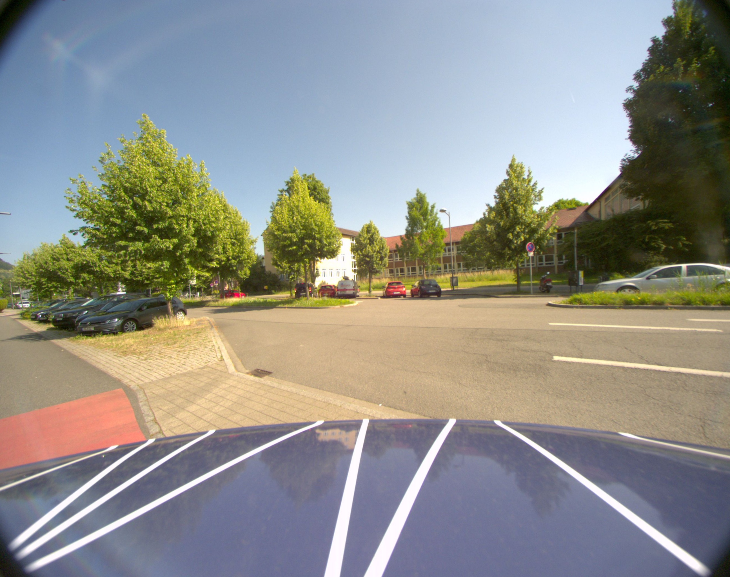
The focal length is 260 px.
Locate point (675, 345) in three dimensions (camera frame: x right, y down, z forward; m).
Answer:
(6.13, 1.08, 5.09)

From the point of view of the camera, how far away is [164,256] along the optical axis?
32.3ft

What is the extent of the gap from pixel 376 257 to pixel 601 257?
881 inches

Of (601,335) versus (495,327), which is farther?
(495,327)

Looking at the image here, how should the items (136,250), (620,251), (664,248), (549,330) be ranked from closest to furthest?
(549,330), (136,250), (664,248), (620,251)

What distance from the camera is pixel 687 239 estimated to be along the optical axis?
2226 centimetres

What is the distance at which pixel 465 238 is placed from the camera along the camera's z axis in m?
37.7

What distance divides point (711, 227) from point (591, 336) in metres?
23.1

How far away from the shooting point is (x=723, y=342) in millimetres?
4980

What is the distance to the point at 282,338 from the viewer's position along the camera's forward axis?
27.6 ft

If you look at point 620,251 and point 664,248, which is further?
point 620,251

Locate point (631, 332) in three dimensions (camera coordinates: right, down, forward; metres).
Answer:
(6.28, 0.98, 6.08)

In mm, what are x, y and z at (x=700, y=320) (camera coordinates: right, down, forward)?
(8753, 765, 6708)

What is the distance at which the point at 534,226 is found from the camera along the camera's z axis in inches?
620

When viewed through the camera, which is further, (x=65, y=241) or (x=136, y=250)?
(x=65, y=241)

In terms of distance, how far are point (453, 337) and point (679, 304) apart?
24.1 feet

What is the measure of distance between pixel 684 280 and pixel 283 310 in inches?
736

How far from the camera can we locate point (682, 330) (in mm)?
5947

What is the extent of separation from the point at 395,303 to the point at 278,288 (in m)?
33.6

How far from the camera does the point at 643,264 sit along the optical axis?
21551mm

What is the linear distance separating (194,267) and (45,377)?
648 centimetres

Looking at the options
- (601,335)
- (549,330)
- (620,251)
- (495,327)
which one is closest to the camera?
(601,335)

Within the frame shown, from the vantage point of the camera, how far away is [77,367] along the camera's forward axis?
635 cm
